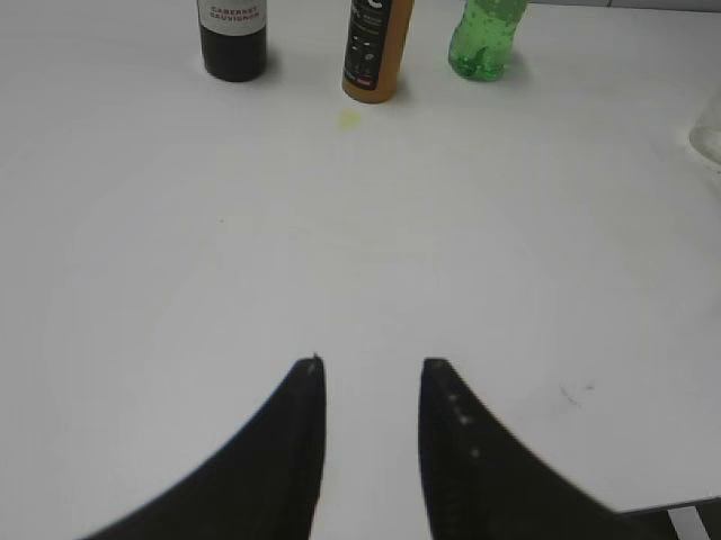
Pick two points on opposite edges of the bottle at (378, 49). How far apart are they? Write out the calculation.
Real span ≈ 4.7 cm
Opposite edges: (347, 46), (401, 52)
Span in pixels = √((401 − 347)² + (52 − 46)²) = 54 px
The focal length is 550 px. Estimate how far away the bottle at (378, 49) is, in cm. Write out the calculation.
Distance from the camera = focal length × real span / span in pixels = 550 × 4.7 / 54 = 47.9 cm
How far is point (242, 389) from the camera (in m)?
0.342
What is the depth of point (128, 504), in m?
0.296
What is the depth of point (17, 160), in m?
0.439
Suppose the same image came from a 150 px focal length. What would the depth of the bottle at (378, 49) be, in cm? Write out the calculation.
Distance from the camera = focal length × real span / span in pixels = 150 × 4.7 / 54 = 13.1 cm
